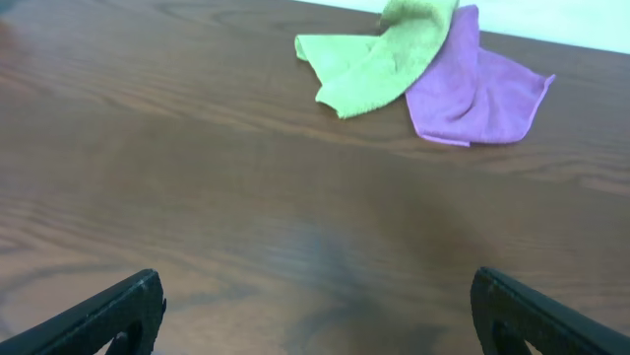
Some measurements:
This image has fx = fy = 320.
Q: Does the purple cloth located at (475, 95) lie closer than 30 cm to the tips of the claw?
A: no
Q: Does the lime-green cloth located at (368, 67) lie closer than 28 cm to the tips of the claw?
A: no
